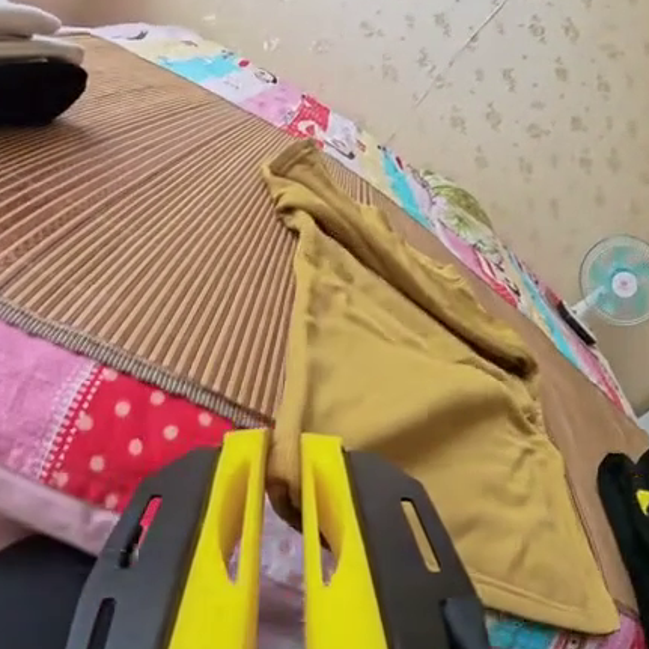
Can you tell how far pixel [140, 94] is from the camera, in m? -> about 0.66 m
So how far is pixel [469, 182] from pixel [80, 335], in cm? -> about 183 cm
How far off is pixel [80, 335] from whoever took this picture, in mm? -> about 227 mm
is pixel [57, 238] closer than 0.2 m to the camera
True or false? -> false
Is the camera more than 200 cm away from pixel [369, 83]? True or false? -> false
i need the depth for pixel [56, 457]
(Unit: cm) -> about 19 cm
